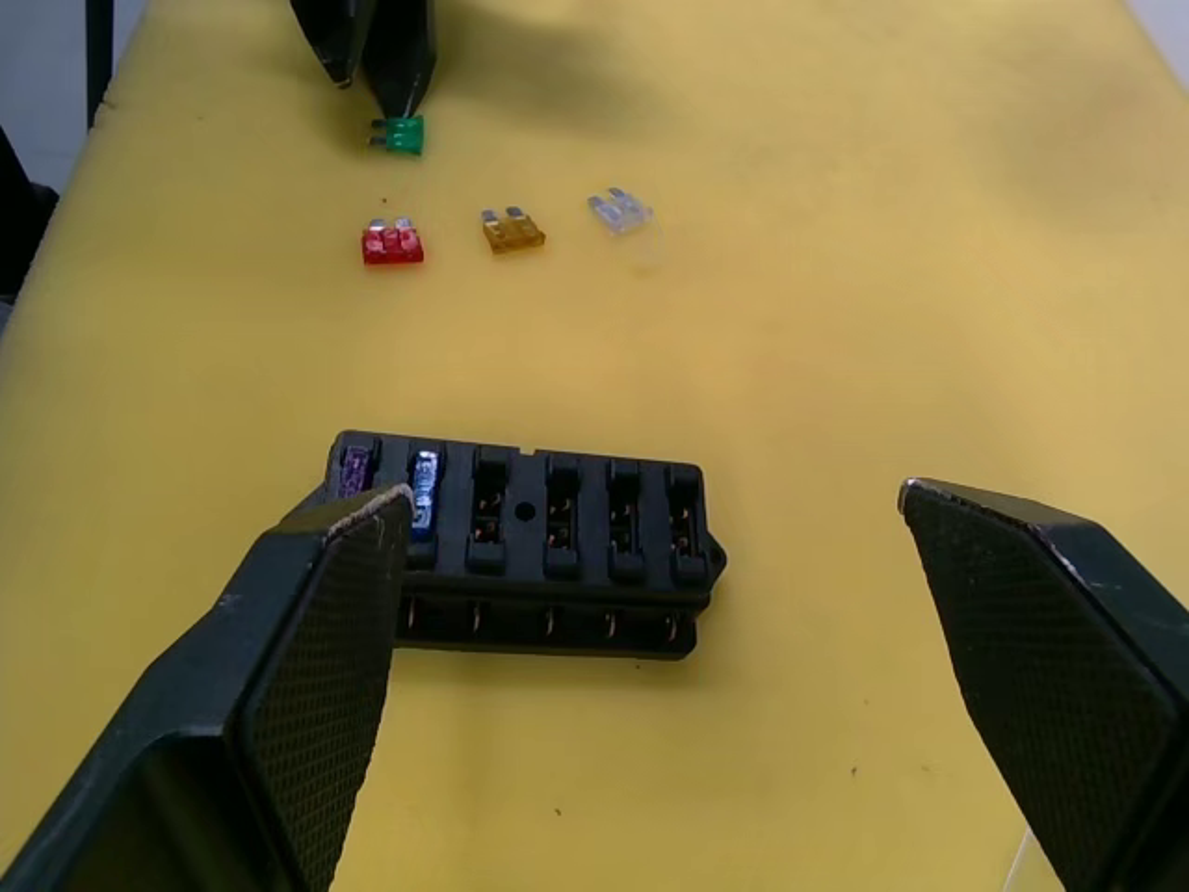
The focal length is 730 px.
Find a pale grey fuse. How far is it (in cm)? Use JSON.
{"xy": [617, 209], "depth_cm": 25.7}
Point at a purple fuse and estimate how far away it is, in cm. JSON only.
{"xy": [357, 467], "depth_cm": 16.8}
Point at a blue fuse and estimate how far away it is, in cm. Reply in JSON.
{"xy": [424, 476], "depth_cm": 16.6}
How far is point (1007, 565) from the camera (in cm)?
7.8
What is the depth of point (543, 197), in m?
0.256
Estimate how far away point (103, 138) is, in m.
0.236
